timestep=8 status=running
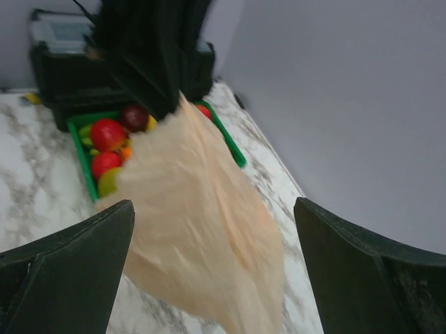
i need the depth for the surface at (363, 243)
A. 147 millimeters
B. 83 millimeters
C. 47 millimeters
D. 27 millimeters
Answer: B
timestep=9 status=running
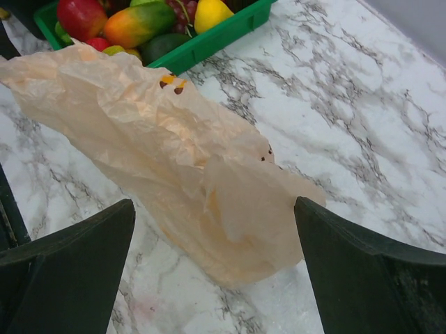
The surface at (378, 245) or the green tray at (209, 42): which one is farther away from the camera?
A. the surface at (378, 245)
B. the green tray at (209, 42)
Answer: B
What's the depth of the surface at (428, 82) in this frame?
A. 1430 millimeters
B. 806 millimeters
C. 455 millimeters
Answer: C
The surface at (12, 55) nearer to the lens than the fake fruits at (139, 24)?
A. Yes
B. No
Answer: A
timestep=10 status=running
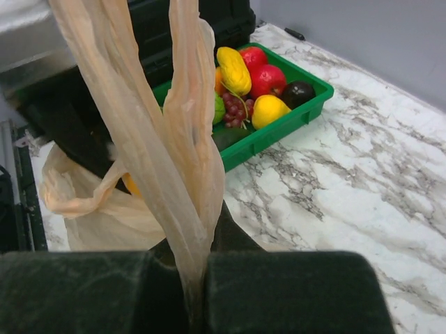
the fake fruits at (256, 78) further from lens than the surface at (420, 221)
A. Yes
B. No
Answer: A
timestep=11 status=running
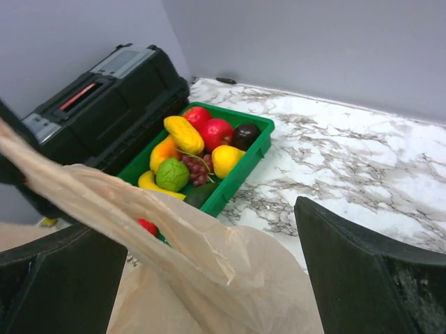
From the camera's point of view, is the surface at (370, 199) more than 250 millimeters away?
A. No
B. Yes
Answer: B
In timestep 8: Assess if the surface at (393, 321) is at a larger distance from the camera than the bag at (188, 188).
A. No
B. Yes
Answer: A
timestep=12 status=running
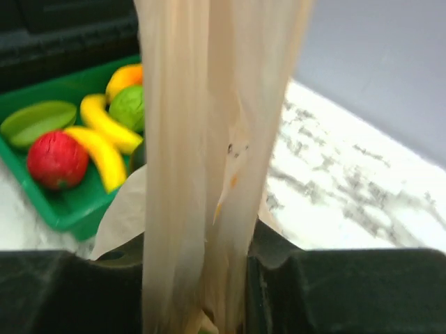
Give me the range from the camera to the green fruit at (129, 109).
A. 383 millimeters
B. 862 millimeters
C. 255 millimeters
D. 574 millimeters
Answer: A
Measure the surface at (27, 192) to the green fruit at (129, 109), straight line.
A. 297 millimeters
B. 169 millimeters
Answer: B
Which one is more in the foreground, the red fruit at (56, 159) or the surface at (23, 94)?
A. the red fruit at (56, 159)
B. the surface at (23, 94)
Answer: A
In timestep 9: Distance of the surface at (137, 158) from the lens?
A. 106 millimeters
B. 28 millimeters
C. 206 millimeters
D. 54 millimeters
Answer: C
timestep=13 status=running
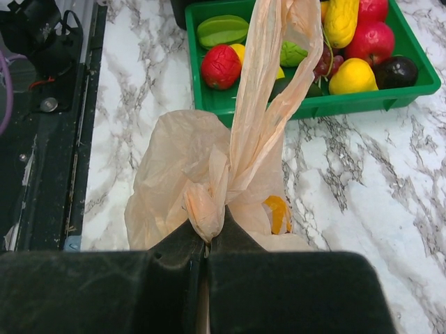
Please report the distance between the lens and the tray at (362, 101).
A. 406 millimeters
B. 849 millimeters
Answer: A
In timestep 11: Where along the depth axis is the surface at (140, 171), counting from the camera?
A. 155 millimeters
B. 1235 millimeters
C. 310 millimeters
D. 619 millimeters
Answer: D
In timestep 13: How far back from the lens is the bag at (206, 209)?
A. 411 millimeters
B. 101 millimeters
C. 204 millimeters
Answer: B
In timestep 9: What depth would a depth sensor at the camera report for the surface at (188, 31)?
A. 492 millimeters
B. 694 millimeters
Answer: A
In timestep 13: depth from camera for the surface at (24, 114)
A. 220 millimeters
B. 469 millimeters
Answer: B
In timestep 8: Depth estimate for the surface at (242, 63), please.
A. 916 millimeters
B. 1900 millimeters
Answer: A
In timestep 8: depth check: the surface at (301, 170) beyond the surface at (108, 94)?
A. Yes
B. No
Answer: A
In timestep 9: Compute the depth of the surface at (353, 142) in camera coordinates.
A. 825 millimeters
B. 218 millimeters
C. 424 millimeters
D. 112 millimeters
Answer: C
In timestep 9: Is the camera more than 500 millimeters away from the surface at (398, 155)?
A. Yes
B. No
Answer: B
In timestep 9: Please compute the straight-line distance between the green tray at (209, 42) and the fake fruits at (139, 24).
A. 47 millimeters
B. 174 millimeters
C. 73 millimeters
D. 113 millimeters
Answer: D
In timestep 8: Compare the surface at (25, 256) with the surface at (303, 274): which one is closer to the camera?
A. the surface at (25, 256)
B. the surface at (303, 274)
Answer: A
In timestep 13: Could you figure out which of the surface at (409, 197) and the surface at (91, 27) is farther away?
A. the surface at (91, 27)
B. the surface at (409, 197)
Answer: A
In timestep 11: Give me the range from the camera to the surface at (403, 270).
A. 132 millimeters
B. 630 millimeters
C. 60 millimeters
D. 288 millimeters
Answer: C
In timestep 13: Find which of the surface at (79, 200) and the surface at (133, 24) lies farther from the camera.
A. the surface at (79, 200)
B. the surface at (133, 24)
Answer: B
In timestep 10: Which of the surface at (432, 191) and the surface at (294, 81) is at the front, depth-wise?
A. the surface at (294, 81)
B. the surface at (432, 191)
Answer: B
